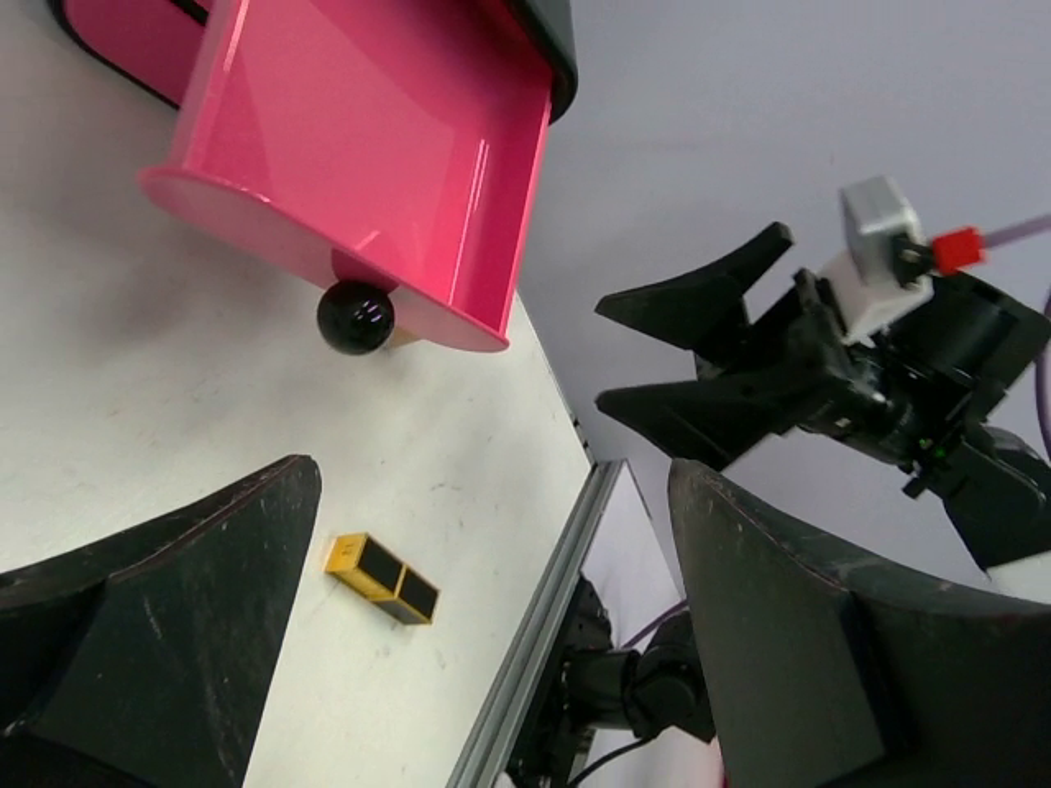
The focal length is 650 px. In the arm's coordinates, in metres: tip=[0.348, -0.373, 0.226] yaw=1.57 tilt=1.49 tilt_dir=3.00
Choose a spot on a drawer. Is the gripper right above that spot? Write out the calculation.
Drawer: pixel (370, 123)
Where the gripper would land: (49, 581)
Offset right in the picture ≈ 0.008 m
Offset up in the picture ≈ 0.186 m
Picture right, in the arm's axes = (cos(yaw), sin(yaw)) = (cos(1.57), sin(1.57)) = (0.001, 1.000)
Picture up, in the arm's axes = (-sin(yaw), cos(yaw)) = (-1.000, 0.001)
Move = offset right × picture right + offset up × picture up = 0.008 × (0.001, 1.000) + 0.186 × (-1.000, 0.001) = (-0.186, 0.008) m
Goal = tip + move = (0.348, -0.373) + (-0.186, 0.008) = (0.162, -0.365) m
Length of the move = √((-0.186)² + 0.008²) = 0.186 m
Lined up (within 0.02 m)? 0.186 ≥ 0.02, so no
